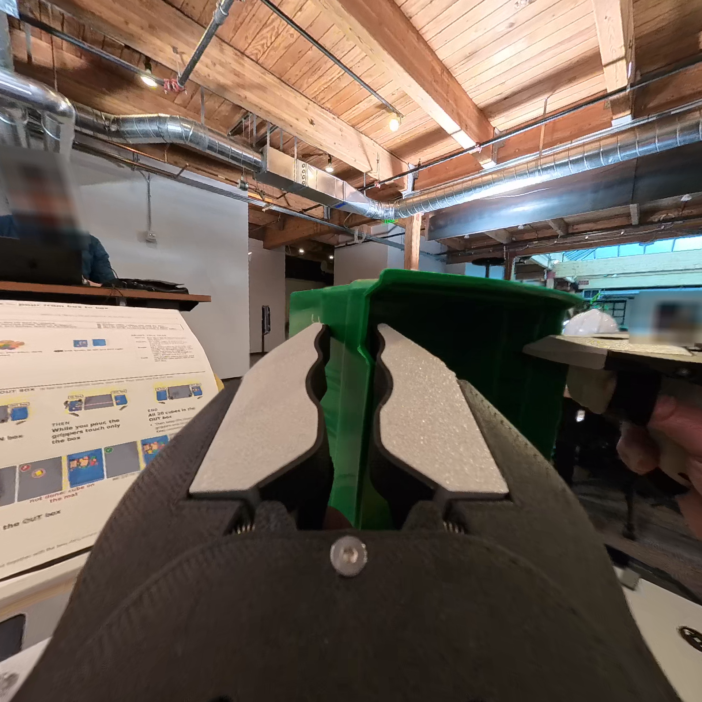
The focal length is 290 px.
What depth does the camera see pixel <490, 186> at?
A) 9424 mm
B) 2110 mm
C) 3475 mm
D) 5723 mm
C
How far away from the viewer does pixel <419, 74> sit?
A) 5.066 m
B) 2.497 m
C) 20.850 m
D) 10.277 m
B
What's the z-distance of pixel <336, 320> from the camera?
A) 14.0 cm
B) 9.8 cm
A
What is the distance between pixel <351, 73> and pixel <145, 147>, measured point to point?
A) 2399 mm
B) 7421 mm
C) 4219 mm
A
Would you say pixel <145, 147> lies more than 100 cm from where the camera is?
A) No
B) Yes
B
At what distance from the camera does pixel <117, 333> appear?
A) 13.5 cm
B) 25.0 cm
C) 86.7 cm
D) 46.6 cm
D
